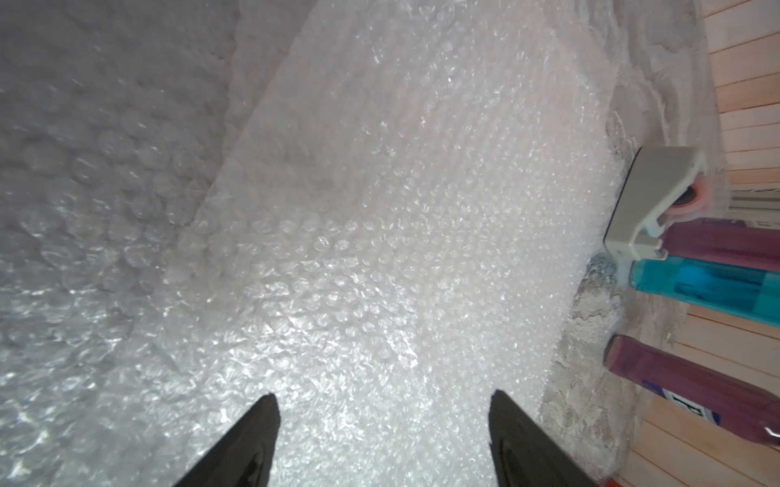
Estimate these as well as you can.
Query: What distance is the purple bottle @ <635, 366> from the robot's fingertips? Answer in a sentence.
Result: The gap from the gripper tips to the purple bottle @ <635, 366> is around 43.9 centimetres.
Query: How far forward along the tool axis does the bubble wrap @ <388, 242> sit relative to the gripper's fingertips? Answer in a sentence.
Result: The forward distance from the fingertips along the gripper's axis to the bubble wrap @ <388, 242> is 8.8 centimetres.
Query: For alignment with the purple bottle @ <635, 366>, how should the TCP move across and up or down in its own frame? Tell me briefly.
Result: You'd move 33.6 centimetres right and 20.6 centimetres down.
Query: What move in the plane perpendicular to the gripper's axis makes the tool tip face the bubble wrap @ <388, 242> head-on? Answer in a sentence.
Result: Aiming the tool tip at the bubble wrap @ <388, 242> without moving forward requires 0.3 centimetres right and 1.6 centimetres up.
